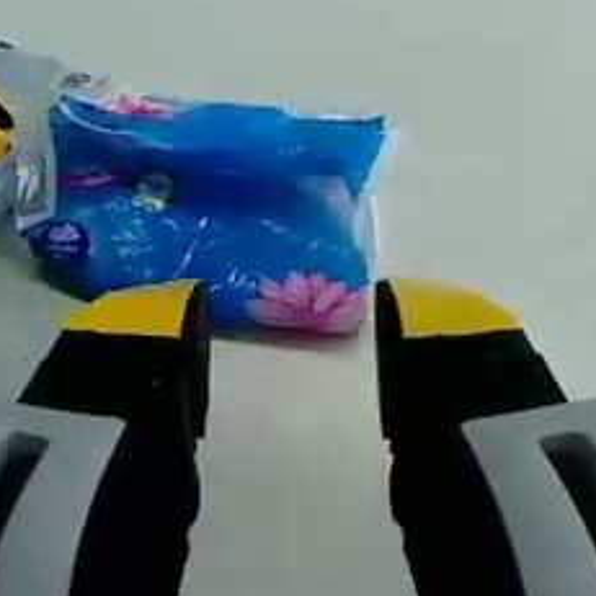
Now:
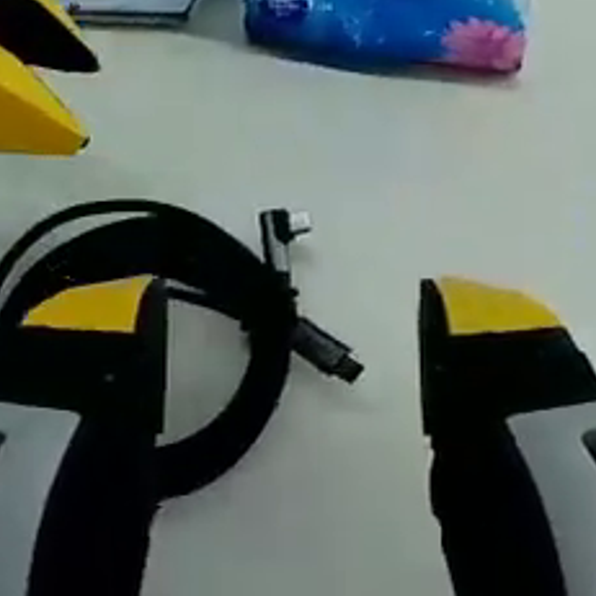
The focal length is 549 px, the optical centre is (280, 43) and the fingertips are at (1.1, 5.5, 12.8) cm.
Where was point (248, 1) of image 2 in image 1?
[28, 235]
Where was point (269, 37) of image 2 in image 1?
[58, 279]
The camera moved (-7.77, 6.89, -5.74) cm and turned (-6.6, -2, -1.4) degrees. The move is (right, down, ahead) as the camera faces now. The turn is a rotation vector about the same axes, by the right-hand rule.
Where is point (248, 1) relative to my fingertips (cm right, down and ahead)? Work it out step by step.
Same point in image 1: (28, 235)
Lens distortion: too large to triangulate
Estimated depth ≈ 25.9 cm
Right of the camera = (x − centre x) × depth ÷ focal length = (248 − 280) × 25.9 ÷ 549 = -1.5 cm
Down from the camera = (y − centre y) × depth ÷ focal length = (1 − 43) × 25.9 ÷ 549 = -2.0 cm
From the fingertips = (right, down, depth) − fingertips = (-1.5, -2.0, 25.9) − (1.1, 5.5, 12.8) = (-2.6, -7.5, 13.1) cm
Between the fingers? no
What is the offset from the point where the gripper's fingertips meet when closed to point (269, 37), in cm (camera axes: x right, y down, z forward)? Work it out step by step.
Same point in image 1: (58, 279)
Lens distortion: too large to triangulate
Estimated depth ≈ 26.3 cm
Right of the camera = (x − centre x) × depth ÷ focal length = (269 − 280) × 26.3 ÷ 549 = -0.5 cm
Down from the camera = (y − centre y) × depth ÷ focal length = (37 − 43) × 26.3 ÷ 549 = -0.3 cm
From the fingertips = (right, down, depth) − fingertips = (-0.5, -0.3, 26.3) − (1.1, 5.5, 12.8) = (-1.6, -5.8, 13.5) cm
Between the fingers? no
